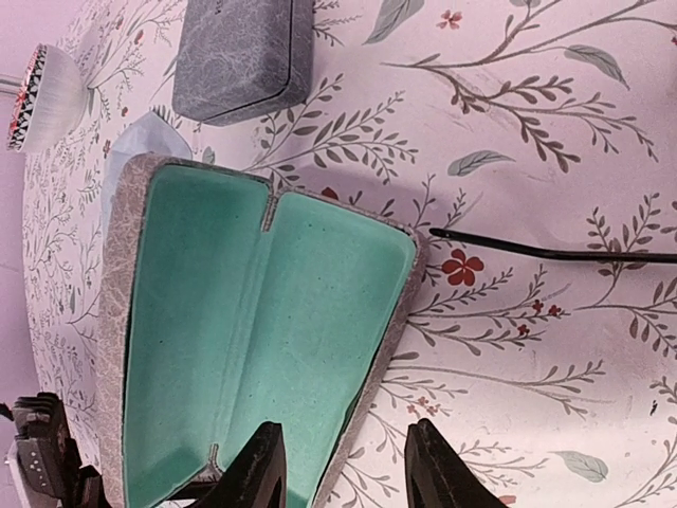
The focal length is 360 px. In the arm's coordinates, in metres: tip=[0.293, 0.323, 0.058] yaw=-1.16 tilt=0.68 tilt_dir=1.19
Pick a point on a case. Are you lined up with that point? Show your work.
Case: pixel (255, 304)
Spot straight below the gripper: (405, 383)
Gap right in the picture ≈ -0.064 m
Gap up in the picture ≈ 0.031 m
Picture right, in the arm's axes = (cos(yaw), sin(yaw)) = (cos(-1.16), sin(-1.16)) = (0.399, -0.917)
Picture up, in the arm's axes = (-sin(yaw), cos(yaw)) = (0.917, 0.399)
Move = gap right × picture right + gap up × picture up = -0.064 × (0.399, -0.917) + 0.031 × (0.917, 0.399) = (0.003, 0.071) m
Target = tip + move = (0.293, 0.323) + (0.003, 0.071) = (0.296, 0.394) m
Length of the move = √(0.003² + 0.071²) = 0.071 m
Lined up (within 0.02 m)? 0.071 ≥ 0.02, so no
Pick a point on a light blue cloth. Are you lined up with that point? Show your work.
Light blue cloth: pixel (149, 134)
Spot straight below the gripper: (405, 383)
Gap right in the picture ≈ -0.163 m
Gap up in the picture ≈ 0.136 m
Picture right, in the arm's axes = (cos(yaw), sin(yaw)) = (cos(-1.16), sin(-1.16)) = (0.399, -0.917)
Picture up, in the arm's axes = (-sin(yaw), cos(yaw)) = (0.917, 0.399)
Move = gap right × picture right + gap up × picture up = -0.163 × (0.399, -0.917) + 0.136 × (0.917, 0.399) = (0.060, 0.204) m
Target = tip + move = (0.293, 0.323) + (0.060, 0.204) = (0.353, 0.527) m
Length of the move = √(0.060² + 0.204²) = 0.213 m
Lined up (within 0.02 m)? 0.213 ≥ 0.02, so no
